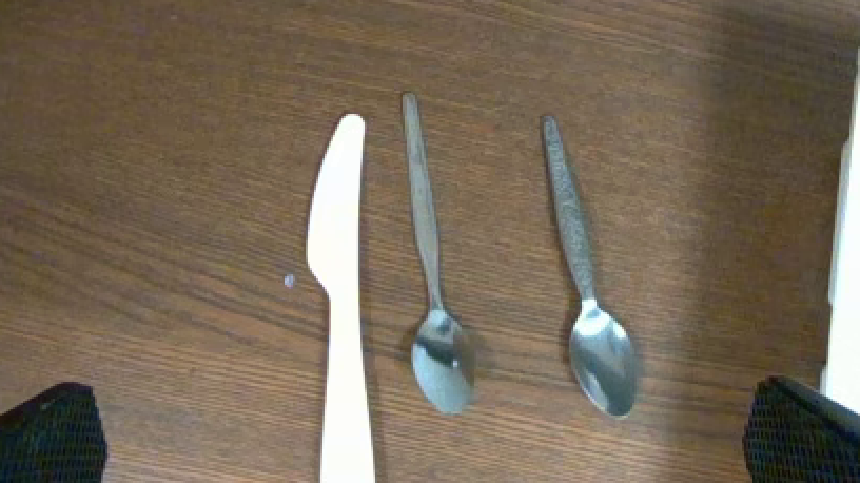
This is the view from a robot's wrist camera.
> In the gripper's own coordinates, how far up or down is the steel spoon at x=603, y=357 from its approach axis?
Down: 12.9 cm.
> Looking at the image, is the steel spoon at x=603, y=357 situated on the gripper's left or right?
Right.
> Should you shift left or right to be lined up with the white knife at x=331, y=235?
Left.
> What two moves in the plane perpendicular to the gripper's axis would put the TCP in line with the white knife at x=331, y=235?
Left: 4.3 cm, then down: 8.5 cm.
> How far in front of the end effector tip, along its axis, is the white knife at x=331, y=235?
19.1 cm.
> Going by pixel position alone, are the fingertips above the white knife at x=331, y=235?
No.
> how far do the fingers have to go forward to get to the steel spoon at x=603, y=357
16.2 cm.
